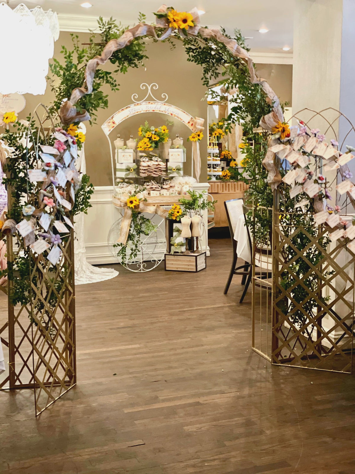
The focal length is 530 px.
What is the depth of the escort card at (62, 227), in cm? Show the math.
Endpoints: (55, 220), (64, 232)
Real size: about 8.3 cm
Apparent size = sqrt((64 - 55)^2 + (232 - 220)^2) = 15 px
Distance from the camera = focal length * real size / apparent size = 530 * 8.3 / 15 = 293.3 cm
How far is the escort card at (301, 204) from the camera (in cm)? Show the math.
Endpoints: (294, 207), (309, 200)
Real size: about 10.0 cm
Apparent size = sqrt((309 - 294)^2 + (207 - 200)^2) = 17 px
Distance from the camera = focal length * real size / apparent size = 530 * 10.0 / 17 = 311.8 cm
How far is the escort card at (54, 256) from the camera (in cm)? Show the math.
Endpoints: (59, 247), (50, 262)
Real size: about 9.0 cm
Apparent size = sqrt((59 - 50)^2 + (262 - 247)^2) = 17 px
Distance from the camera = focal length * real size / apparent size = 530 * 9.0 / 17 = 280.6 cm
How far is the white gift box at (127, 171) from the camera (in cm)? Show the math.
Endpoints: (116, 166), (136, 166)
Real size: about 25.1 cm
Apparent size = 136 - 116 = 20 px
Distance from the camera = focal length * real size / apparent size = 530 * 25.1 / 20 = 665.1 cm
